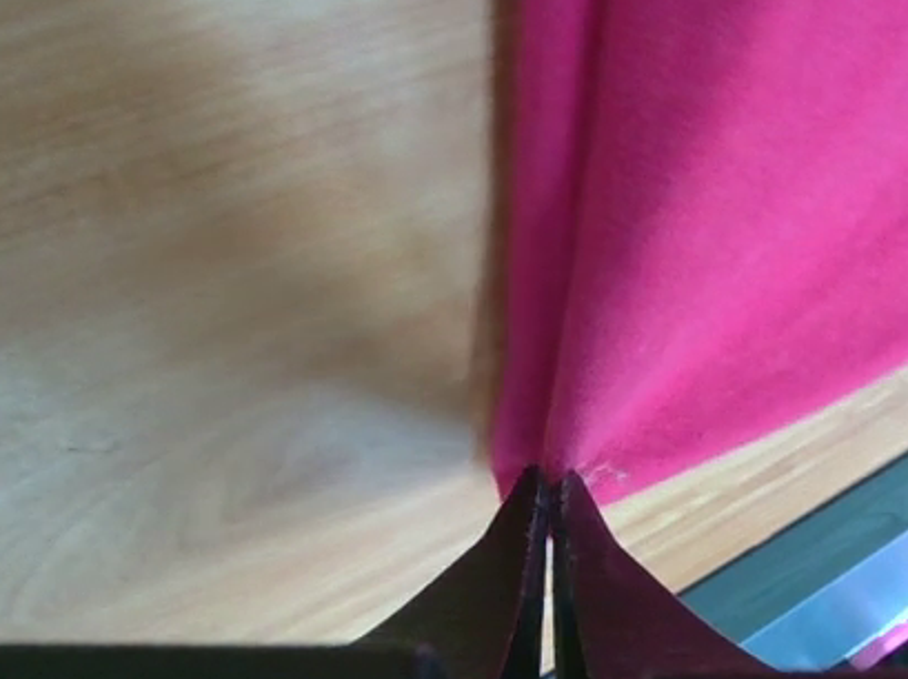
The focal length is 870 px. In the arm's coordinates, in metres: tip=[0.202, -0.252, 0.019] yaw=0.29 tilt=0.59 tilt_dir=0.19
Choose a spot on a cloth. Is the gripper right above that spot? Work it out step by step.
Cloth: pixel (846, 87)
Going straight down, the gripper lands at: (524, 463)
Gap right in the image ≈ 0.054 m
Gap up in the image ≈ 0.059 m
Image right, in the arm's axes = (cos(yaw), sin(yaw)) = (cos(0.29), sin(0.29)) = (0.958, 0.286)
Image up, in the arm's axes = (-sin(yaw), cos(yaw)) = (-0.286, 0.958)
Move = gap right × image right + gap up × image up = 0.054 × (0.958, 0.286) + 0.059 × (-0.286, 0.958) = (0.035, 0.072) m
New position = tip + move = (0.202, -0.252) + (0.035, 0.072) = (0.237, -0.180) m
Distance to move = √(0.035² + 0.072²) = 0.080 m
Lined up (within 0.02 m)? 0.080 ≥ 0.02, so no
